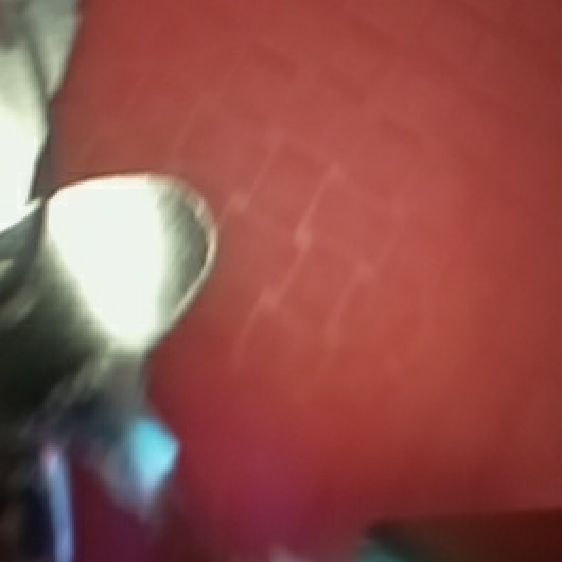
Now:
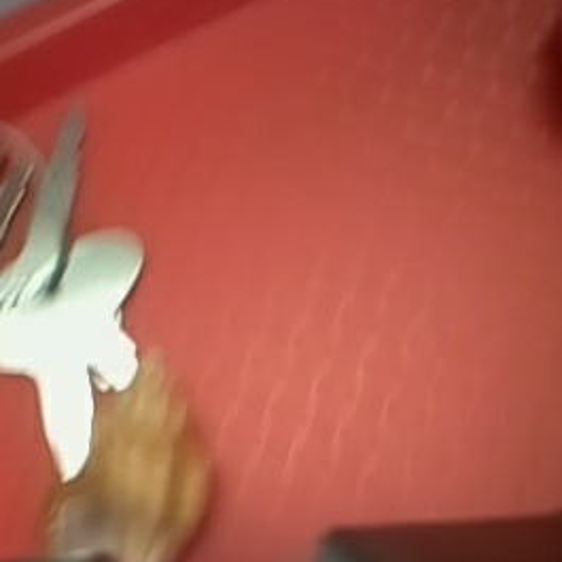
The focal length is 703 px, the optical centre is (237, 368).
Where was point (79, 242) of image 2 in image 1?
[72, 192]
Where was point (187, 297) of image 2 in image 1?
[290, 353]
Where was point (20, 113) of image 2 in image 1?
out of view
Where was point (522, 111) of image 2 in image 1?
out of view
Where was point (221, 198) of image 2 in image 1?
[389, 147]
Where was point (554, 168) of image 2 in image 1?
out of view
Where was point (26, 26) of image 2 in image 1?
out of view
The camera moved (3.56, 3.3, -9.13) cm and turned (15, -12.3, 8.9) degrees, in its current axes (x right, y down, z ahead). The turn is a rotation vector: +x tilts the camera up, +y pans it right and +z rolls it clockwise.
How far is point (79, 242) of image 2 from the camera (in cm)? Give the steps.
Same point in image 1: (72, 192)
Lens distortion: small
Without the rotation = (72, 192) rotated by (-15, 12.3, -8.9) degrees = (219, 396)
Shift in y = 396 - 242 = 154 px
Pixels from centre = 396 - 368 = 28 px
Depth = (focal length * move down - pixels from centre * move ahead) / shift = (703 * 3.3 - 28 * (-9.13)) / 154 = (2319.9 - (-255.64)) / 154 = 2575.54 / 154 = 16.7 cm
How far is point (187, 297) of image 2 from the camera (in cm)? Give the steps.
Same point in image 1: (290, 353)
Lens distortion: small
Without the rotation = (290, 353) rotated by (-15, 12.3, -8.9) degrees = (463, 522)
Shift in x = 463 - 187 = 276 px
Pixels from centre = 463 - 237 = 226 px
Depth = (focal length * move right - pixels from centre * move ahead) / shift = (703 * 3.56 - 226 * (-9.13)) / 276 = (2502.68 - (-2063.38)) / 276 = 4566.06 / 276 = 16.5 cm
